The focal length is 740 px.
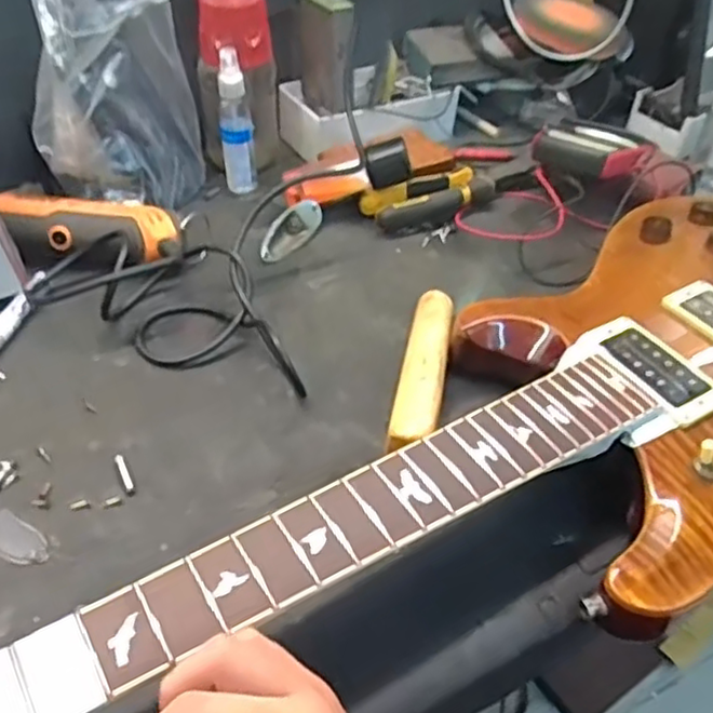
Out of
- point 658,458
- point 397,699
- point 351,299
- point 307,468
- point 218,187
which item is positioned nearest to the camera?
point 397,699

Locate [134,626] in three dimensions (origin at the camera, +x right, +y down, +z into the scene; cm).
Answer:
(-10.3, 12.5, 34.2)

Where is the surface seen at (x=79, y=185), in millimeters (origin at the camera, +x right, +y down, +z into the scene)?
(-247, -153, 660)

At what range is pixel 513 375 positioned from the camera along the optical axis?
533mm

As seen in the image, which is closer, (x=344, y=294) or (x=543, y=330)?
(x=543, y=330)

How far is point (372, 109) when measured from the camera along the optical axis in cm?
75.1

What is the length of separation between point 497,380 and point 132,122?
39.4 cm

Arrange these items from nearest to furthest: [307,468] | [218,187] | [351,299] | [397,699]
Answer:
[397,699] < [307,468] < [351,299] < [218,187]

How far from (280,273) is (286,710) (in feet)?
1.338

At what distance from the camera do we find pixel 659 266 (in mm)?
597

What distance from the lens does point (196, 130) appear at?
72.1cm

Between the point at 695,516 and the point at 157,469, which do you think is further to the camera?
the point at 157,469

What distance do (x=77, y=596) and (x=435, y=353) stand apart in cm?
28.0

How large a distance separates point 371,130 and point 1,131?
0.357 metres

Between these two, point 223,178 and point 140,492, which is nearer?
point 140,492

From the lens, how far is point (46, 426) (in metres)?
0.507

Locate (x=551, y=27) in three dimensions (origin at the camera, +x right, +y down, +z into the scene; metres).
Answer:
(0.206, -0.348, 0.784)

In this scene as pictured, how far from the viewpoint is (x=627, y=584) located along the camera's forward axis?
15.30 inches

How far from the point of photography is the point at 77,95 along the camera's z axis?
61.9 cm

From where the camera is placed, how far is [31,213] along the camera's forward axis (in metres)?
0.616

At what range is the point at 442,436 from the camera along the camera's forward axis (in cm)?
43.8

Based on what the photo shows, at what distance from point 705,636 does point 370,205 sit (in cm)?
93.4

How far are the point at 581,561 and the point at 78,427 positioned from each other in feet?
1.123
